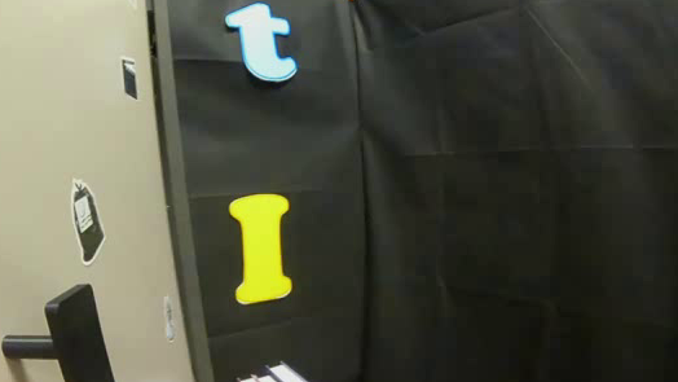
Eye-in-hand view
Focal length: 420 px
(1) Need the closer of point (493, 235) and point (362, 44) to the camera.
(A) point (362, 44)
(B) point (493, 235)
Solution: (B) point (493, 235)
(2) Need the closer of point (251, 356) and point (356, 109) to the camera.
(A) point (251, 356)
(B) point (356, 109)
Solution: (A) point (251, 356)
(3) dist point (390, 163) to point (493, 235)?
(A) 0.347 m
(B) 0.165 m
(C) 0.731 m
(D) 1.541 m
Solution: (A) 0.347 m
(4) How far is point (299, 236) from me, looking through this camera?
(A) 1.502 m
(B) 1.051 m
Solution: (B) 1.051 m
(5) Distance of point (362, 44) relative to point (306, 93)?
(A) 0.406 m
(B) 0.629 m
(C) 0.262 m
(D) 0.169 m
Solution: (C) 0.262 m
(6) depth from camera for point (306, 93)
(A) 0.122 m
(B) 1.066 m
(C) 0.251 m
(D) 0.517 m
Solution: (B) 1.066 m
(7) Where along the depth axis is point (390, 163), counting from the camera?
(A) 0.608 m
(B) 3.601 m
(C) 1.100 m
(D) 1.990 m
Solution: (C) 1.100 m
